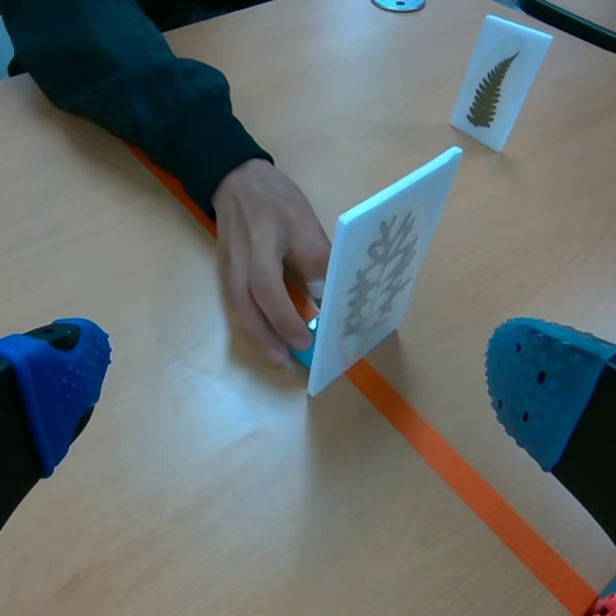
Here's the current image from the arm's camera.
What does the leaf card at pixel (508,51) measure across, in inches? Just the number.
2.4
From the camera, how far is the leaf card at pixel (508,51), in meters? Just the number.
0.448
